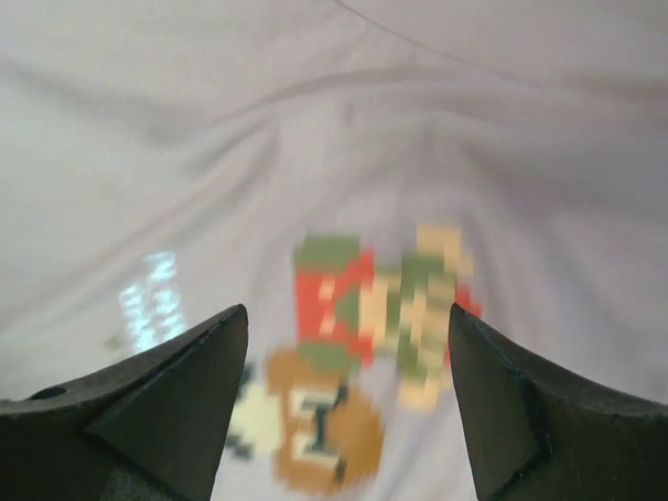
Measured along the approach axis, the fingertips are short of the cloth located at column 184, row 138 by 0.097 m.
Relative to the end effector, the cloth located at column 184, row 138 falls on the left.
